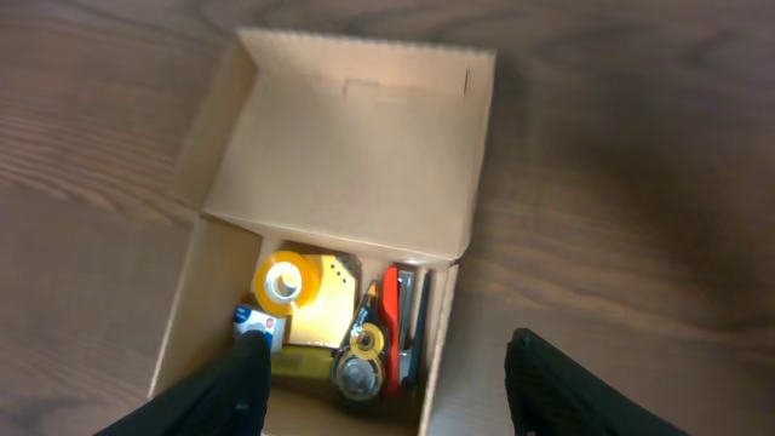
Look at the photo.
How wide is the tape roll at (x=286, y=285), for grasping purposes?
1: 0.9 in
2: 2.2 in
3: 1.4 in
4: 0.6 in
2
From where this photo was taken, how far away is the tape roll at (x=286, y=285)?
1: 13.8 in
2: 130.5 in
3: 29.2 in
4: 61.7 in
1
